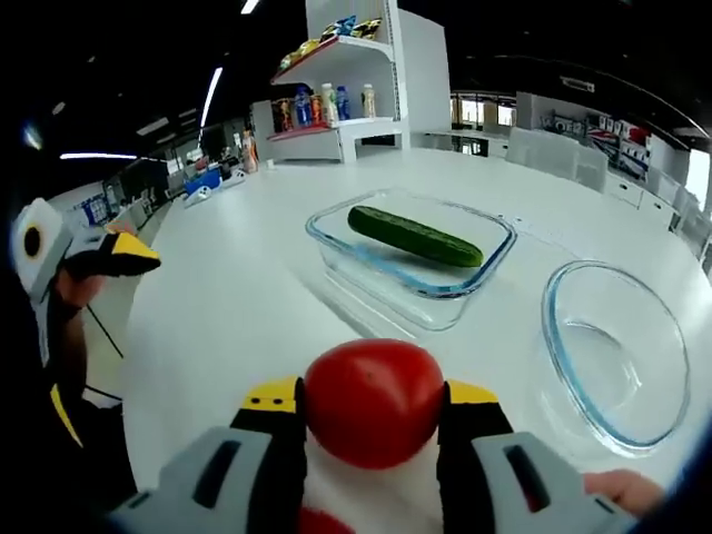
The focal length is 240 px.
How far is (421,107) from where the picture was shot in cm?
226.3

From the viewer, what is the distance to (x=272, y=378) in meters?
0.161

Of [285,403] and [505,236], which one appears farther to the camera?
[505,236]

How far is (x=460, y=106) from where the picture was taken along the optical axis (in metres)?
4.256

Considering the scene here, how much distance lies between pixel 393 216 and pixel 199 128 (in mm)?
7477

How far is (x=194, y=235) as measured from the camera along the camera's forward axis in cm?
45.4

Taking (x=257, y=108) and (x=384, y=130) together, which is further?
(x=257, y=108)

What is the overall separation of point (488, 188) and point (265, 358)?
0.542 metres

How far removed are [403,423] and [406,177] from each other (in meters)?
0.589

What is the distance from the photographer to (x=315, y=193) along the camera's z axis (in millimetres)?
544

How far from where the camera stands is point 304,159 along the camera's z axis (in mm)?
1078

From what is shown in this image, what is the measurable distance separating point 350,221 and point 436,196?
0.254 m

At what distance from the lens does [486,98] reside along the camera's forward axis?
382.4cm

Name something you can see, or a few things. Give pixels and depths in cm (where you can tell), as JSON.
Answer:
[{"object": "round glass bowl", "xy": [613, 354]}, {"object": "red tomato", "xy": [374, 402], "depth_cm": 7.5}, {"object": "white table", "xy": [234, 300], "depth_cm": 24.3}, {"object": "rectangular glass container", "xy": [415, 292]}]

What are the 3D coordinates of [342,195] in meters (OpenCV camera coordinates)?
(-0.058, -0.162, 0.499)

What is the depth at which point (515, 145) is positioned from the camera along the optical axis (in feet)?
2.557

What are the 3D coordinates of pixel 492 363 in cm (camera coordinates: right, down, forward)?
(9.6, 7.3, 15.3)
